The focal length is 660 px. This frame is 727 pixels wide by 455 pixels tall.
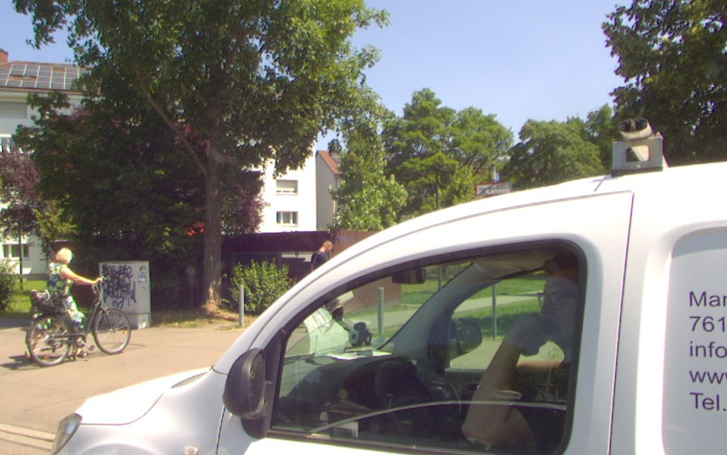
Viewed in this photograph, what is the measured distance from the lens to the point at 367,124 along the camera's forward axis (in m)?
17.9

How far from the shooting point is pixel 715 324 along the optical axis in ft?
5.05

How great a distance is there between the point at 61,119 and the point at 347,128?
766 cm

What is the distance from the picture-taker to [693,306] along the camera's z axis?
1594mm

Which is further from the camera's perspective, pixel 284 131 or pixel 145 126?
pixel 145 126

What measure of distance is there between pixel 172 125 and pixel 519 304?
14.6 m

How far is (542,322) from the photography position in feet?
6.38

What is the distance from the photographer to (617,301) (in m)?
1.59

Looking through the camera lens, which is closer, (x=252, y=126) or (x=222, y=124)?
(x=222, y=124)

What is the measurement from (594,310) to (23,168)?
127ft

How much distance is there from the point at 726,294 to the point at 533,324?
481 mm

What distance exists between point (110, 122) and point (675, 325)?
17.1 m

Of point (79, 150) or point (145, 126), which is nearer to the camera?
point (79, 150)

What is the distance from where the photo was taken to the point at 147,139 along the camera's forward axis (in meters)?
15.1

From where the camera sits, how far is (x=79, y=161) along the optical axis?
1552cm

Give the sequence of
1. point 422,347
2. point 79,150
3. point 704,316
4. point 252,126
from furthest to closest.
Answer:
1. point 252,126
2. point 79,150
3. point 422,347
4. point 704,316

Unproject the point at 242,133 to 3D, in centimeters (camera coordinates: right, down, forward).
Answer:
(-291, -215, 1570)

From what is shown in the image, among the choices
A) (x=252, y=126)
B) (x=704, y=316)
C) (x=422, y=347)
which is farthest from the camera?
(x=252, y=126)

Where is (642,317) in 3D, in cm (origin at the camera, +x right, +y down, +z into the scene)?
(64, 20, 161)

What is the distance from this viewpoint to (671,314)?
1576 millimetres

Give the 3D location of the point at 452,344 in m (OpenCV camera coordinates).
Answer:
(0.43, 0.56, 3.36)

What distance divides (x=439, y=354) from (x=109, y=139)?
1462 centimetres

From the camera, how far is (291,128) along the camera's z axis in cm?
1490
